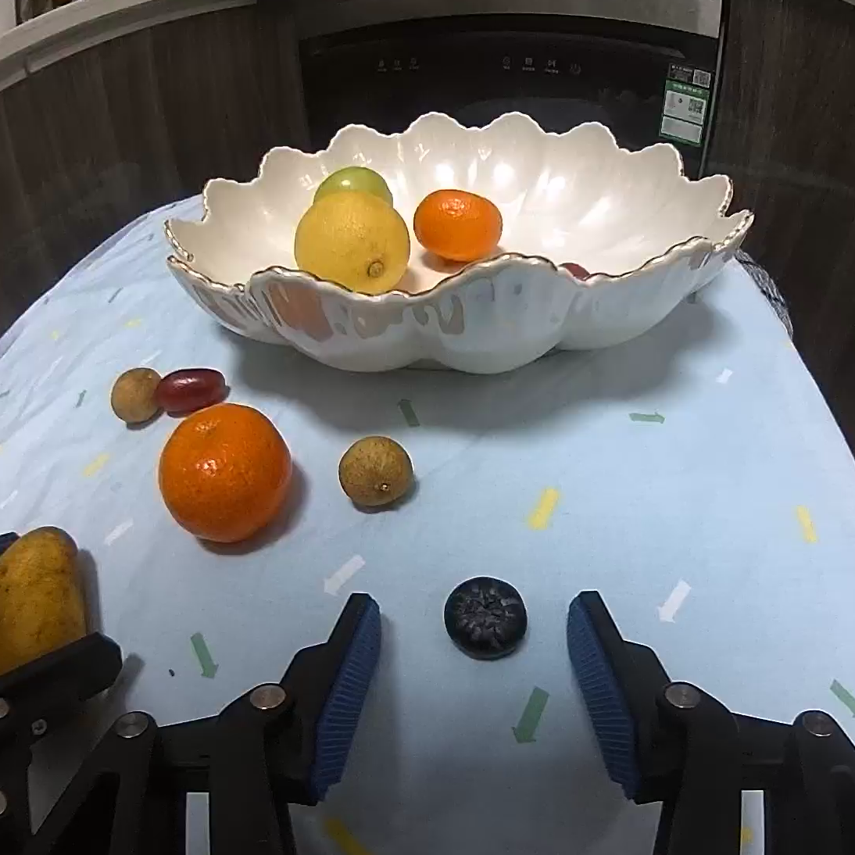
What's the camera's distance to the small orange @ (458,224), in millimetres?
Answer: 215mm.
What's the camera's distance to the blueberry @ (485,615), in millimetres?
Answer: 118mm.
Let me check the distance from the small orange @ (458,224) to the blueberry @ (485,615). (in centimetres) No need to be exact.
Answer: 19cm.
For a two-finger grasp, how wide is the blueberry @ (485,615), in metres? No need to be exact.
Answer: 0.02m.
